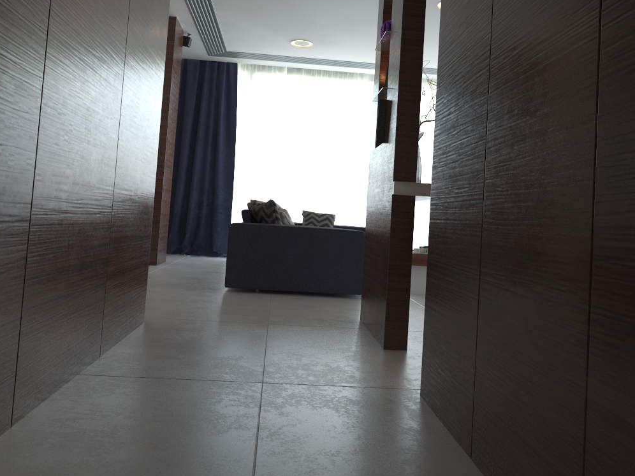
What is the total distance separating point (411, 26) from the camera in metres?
2.54

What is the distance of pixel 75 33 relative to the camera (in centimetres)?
160

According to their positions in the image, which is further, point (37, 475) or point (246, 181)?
point (246, 181)

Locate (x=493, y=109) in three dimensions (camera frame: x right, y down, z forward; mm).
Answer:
(436, -318, 1369)

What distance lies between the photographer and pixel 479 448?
1386 millimetres

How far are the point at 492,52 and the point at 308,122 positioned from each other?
6.21 metres

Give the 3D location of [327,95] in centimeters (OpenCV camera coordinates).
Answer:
(13, -192, 748)

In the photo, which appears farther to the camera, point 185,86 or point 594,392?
point 185,86

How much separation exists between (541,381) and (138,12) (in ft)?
6.62

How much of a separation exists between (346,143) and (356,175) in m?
0.46

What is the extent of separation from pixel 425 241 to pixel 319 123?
2121 millimetres

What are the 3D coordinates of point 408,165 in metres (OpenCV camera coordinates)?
(0.42, -0.33, 2.57)

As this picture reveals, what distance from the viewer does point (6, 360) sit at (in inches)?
54.4

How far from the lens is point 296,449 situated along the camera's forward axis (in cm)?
143

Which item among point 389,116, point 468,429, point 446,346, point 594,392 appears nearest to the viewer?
point 594,392

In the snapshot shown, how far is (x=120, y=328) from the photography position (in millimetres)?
2399

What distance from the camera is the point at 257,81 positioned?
741cm

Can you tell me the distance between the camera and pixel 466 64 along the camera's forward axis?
1592mm

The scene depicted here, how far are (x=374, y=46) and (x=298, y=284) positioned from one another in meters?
3.32

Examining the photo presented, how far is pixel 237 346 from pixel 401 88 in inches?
53.9

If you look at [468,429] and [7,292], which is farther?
[468,429]

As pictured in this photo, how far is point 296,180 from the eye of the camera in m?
7.49

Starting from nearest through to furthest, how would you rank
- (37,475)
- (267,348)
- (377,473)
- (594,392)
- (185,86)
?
(594,392) < (37,475) < (377,473) < (267,348) < (185,86)
